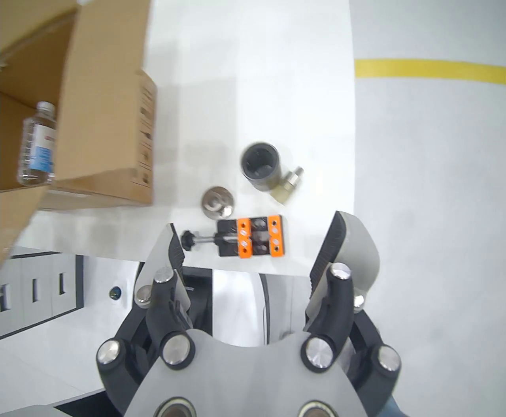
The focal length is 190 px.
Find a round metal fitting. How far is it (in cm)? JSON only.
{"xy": [217, 202], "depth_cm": 30.9}
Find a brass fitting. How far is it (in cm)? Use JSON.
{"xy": [288, 185], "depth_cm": 28.9}
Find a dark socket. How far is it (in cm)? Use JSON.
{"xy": [260, 166], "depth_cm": 28.1}
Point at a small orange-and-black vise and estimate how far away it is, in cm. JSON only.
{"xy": [253, 236], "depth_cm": 28.5}
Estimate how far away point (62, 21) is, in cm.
21.6
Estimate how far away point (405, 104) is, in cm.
83.8
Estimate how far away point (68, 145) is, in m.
0.192
